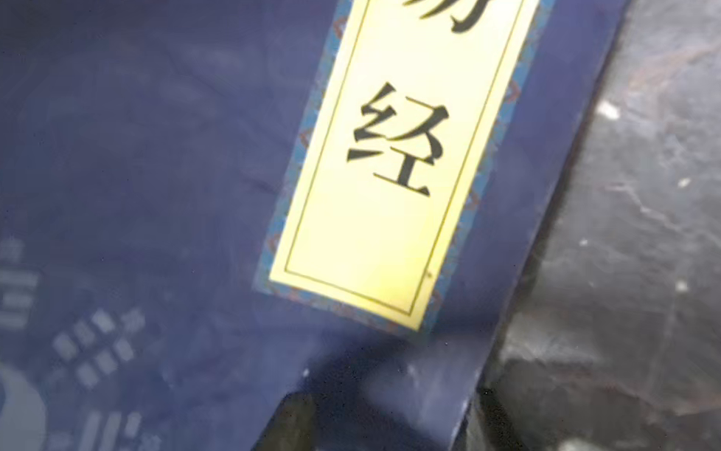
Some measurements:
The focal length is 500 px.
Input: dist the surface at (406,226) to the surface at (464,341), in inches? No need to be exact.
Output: 1 in
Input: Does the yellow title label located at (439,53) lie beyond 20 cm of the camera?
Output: no
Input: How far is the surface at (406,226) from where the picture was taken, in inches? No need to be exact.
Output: 3 in
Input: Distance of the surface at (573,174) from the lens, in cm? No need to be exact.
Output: 9 cm
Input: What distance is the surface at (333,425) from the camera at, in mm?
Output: 99 mm
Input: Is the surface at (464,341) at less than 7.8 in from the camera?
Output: yes
